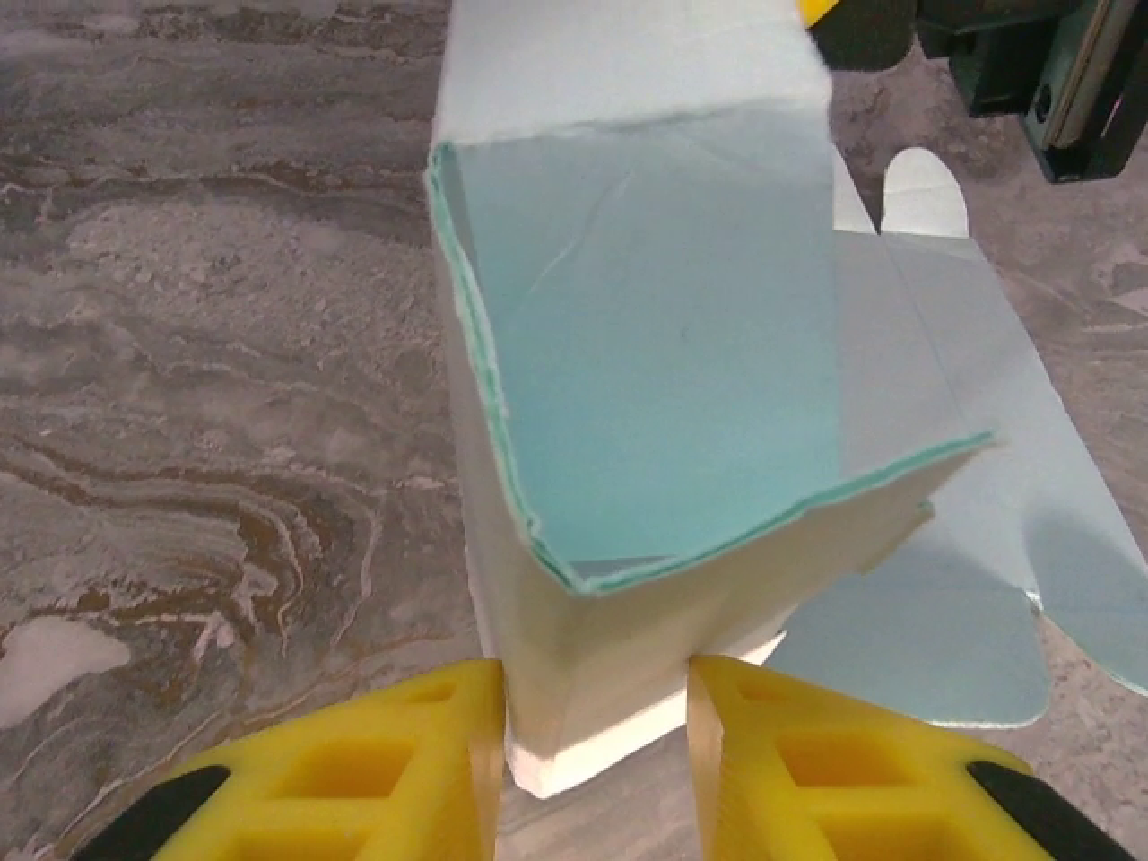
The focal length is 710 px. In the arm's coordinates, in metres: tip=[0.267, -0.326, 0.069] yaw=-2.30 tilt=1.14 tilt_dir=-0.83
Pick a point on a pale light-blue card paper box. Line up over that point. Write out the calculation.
Pale light-blue card paper box: at (678, 465)
Where the gripper would land: (592, 696)
Error right in the picture: about -0.001 m
Error up in the picture: about 0.009 m
Picture right, in the arm's axes = (cos(yaw), sin(yaw)) = (cos(-2.30), sin(-2.30)) = (-0.666, -0.746)
Picture up, in the arm's axes = (-sin(yaw), cos(yaw)) = (0.746, -0.666)
Move = error right * picture right + error up * picture up = -0.001 * (-0.666, -0.746) + 0.009 * (0.746, -0.666) = (0.007, -0.005) m
Goal = tip + move = (0.267, -0.326) + (0.007, -0.005) = (0.274, -0.331) m
Distance to move = sqrt(0.007^2 + (-0.005)^2) = 0.009 m
Lined up already (within 0.02 m)? 0.009 < 0.02, so yes
